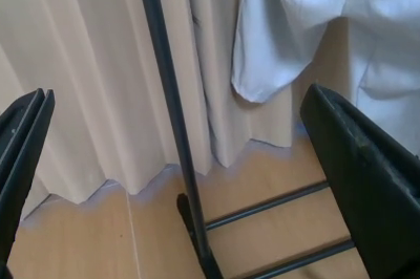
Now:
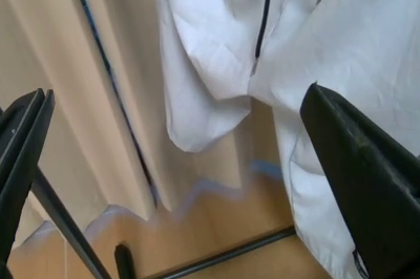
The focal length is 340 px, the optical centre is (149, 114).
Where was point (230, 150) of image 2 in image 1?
[285, 106]
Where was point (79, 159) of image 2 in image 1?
[152, 112]
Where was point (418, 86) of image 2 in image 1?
out of view
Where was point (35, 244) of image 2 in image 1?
[100, 199]
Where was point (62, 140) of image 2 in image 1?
[142, 90]
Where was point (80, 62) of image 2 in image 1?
[166, 16]
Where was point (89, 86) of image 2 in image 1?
[170, 40]
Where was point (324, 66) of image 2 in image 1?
out of view
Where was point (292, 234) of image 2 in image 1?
hidden
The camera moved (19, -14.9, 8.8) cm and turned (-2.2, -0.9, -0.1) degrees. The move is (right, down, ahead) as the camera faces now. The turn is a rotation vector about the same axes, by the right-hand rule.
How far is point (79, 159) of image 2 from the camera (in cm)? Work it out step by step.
Match in image 1: (152, 112)
Lens distortion: small
Corrected for the turn = (152, 112) rotated by (2.2, 0.9, 0.1) degrees = (157, 99)
Disparity in x = 157 - 79 = 78 px
Pixels from centre = 157 - 149 = 8 px
Depth = (focal length × move right - pixels from centre × move ahead) / disparity = (340 × 19 - 8 × 8.8) / 78 = (6460 - 70.4) / 78 = 6389.6 / 78 = 81.9 cm
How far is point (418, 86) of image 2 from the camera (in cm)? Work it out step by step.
Match in image 1: out of view, so can't triangulate
Estimated depth ≈ 27.8 cm
